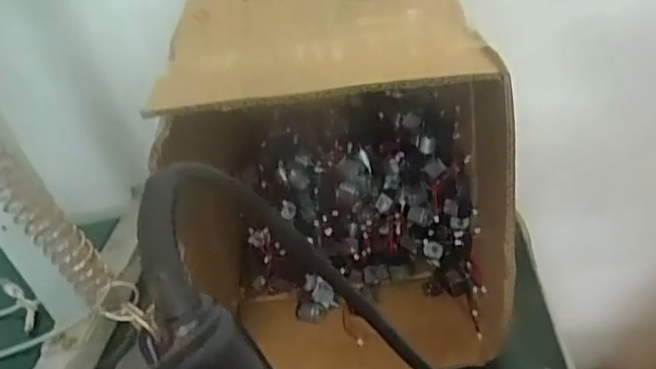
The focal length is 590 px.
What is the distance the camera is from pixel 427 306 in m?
0.55

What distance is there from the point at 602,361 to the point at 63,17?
37.84 inches

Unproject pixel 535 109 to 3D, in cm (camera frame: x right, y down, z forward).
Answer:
(26.8, -9.6, 74.5)

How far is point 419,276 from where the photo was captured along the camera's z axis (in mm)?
593

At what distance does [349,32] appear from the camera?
1.509ft

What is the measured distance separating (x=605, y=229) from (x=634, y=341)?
9.36 inches

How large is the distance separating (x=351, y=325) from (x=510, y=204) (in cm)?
19.9

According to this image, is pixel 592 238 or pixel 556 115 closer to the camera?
pixel 556 115

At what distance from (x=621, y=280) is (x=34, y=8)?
88.7 cm

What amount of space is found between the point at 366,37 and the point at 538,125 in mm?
405

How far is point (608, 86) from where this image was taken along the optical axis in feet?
2.45

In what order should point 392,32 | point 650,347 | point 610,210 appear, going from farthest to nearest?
point 650,347, point 610,210, point 392,32

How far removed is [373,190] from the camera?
58.3 cm

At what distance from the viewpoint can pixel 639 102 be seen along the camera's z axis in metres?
0.77

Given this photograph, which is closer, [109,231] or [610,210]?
[109,231]

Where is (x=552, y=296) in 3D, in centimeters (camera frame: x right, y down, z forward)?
(34.8, 17.4, 89.9)

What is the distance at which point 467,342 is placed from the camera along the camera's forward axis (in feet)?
1.67

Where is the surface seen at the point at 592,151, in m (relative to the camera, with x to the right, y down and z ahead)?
(0.376, -0.047, 0.816)

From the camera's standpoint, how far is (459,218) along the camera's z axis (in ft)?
1.83

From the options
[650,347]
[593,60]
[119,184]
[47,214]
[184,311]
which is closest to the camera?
[47,214]

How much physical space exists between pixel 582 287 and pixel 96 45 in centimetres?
76.3

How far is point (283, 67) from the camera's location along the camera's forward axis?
0.51m

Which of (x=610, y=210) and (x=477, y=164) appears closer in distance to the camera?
(x=477, y=164)
